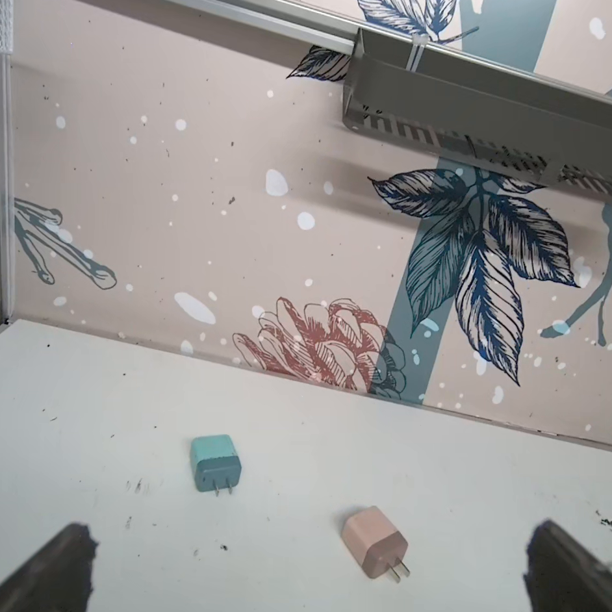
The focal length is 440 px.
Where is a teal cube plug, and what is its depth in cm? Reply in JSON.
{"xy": [216, 463], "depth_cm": 42.1}
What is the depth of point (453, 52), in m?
0.471
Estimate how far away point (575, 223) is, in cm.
59.8
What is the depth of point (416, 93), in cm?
38.1
